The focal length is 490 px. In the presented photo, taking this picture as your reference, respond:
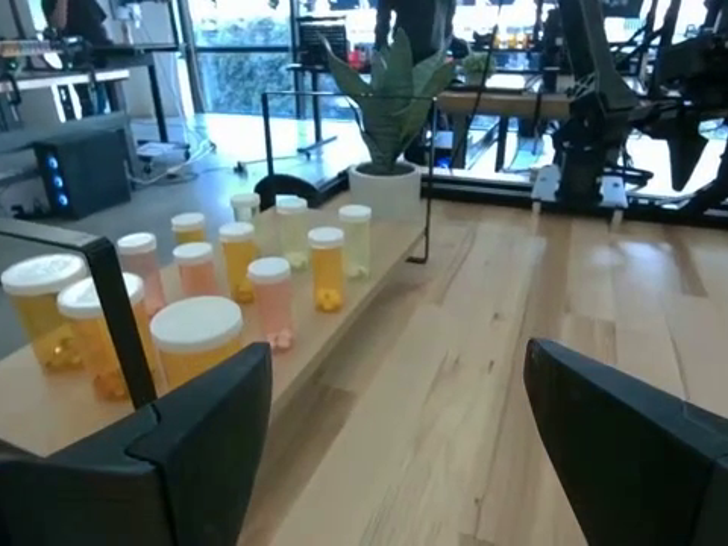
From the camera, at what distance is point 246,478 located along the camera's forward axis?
0.287 ft

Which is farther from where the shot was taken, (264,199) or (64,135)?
(64,135)

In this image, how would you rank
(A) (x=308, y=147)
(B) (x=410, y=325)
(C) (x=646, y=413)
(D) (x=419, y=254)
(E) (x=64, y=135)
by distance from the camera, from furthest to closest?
(A) (x=308, y=147), (E) (x=64, y=135), (D) (x=419, y=254), (B) (x=410, y=325), (C) (x=646, y=413)

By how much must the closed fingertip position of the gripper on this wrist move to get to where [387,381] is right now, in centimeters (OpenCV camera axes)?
(1.0, 6.4, 27.2)

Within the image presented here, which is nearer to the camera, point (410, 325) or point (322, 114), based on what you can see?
point (410, 325)

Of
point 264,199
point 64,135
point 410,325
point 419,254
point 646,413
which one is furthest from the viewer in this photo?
point 64,135

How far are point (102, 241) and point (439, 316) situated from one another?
13.66 inches

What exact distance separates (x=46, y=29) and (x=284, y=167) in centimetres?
170.6

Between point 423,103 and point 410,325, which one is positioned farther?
point 423,103

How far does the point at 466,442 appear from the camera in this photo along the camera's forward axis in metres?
0.325

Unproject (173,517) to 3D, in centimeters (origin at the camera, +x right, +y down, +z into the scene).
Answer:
(-2.4, 3.1, 6.1)

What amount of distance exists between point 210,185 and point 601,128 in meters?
2.946

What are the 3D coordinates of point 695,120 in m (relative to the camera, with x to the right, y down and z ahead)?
(0.341, -0.157, 0.510)

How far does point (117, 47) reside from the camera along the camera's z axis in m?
3.153

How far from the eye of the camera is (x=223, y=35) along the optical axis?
3624 mm

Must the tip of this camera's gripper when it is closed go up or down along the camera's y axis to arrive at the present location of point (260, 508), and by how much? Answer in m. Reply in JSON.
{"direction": "down", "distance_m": 0.116}

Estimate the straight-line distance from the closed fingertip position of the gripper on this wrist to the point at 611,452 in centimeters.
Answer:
4.6

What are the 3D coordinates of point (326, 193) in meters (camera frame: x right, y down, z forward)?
(-0.058, -0.123, 0.764)

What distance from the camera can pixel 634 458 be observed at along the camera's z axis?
7.2 centimetres

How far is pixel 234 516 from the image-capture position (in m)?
0.082

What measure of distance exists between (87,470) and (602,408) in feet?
0.238

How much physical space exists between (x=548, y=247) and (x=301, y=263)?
317mm

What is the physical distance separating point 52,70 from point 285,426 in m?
3.418

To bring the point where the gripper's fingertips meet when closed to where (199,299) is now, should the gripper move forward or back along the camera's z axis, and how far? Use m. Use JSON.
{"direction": "forward", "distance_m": 0.157}

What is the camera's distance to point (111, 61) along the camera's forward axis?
3184 millimetres

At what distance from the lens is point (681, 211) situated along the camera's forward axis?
2.172ft

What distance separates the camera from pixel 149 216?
2779mm
